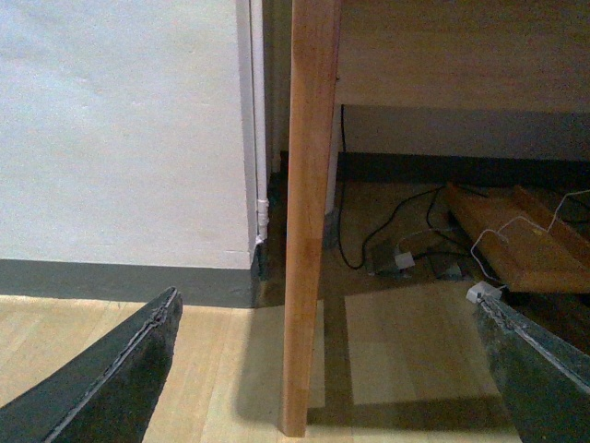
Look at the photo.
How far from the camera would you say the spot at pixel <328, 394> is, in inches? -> 26.0 inches.
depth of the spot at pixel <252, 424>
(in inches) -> 24.5 inches.
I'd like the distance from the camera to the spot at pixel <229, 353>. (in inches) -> 29.9 inches.
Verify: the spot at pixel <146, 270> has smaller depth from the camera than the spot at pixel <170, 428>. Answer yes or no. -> No.
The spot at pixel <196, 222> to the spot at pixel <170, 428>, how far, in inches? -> 14.6 inches.
